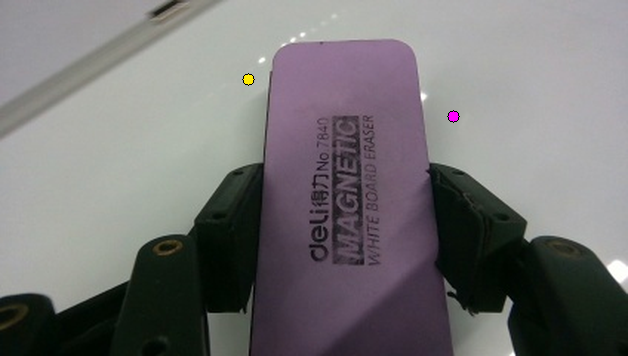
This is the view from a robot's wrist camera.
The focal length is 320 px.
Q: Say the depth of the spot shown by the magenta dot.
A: 13.1 centimetres
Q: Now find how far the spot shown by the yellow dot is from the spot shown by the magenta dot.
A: 9.2 centimetres
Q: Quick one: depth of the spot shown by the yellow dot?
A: 14.9 centimetres
